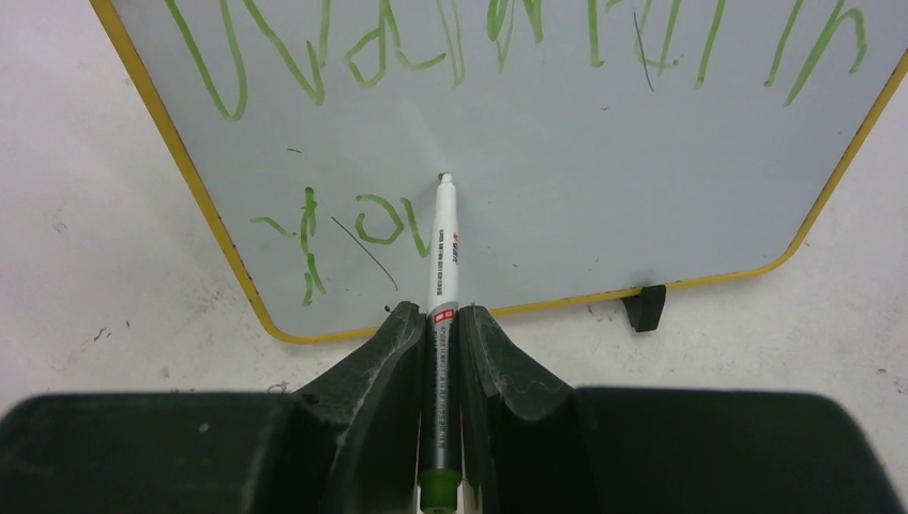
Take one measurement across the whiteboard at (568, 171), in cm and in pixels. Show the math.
Actual size ~ 30.2 cm
Endpoints: (183, 171), (841, 171)
Size in the image = 841 - 183 = 658 px
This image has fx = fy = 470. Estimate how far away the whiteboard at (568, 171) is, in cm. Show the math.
Distance = focal length * actual size / size in the image = 470 * 30.2 / 658 = 21.6 cm
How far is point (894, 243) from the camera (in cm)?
30.6
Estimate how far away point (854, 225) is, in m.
0.311
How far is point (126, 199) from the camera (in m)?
0.308
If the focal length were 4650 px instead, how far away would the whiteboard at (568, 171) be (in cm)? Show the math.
Distance = focal length * actual size / size in the image = 4650 * 30.2 / 658 = 213.4 cm
